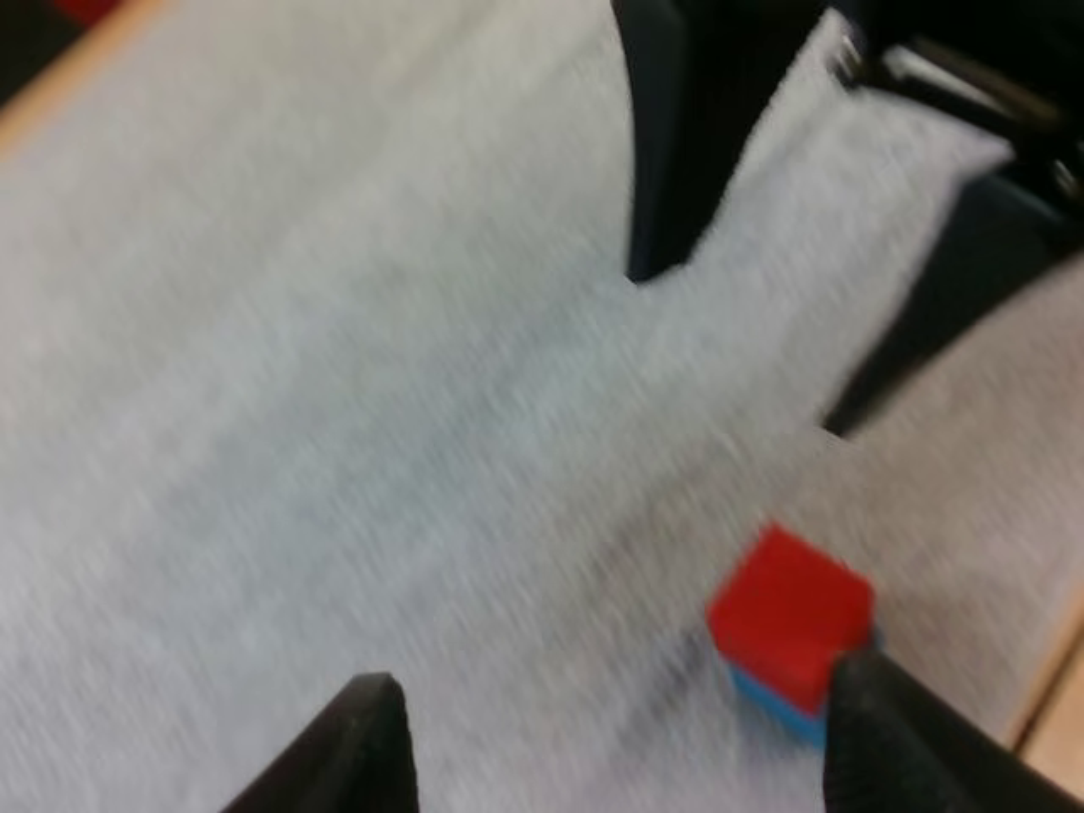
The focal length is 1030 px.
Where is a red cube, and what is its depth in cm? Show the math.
Pixel: (791, 608)
Edges: (751, 675), (834, 561)
Span in pixels = √((834 - 751)² + (675 - 561)²) = 141 px
Actual span ≈ 4.9 cm
Depth = focal length × actual span / span in pixels = 1030 × 4.9 / 141 = 35.8 cm
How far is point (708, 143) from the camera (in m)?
0.208
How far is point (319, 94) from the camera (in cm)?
64.1
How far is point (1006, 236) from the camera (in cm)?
16.7
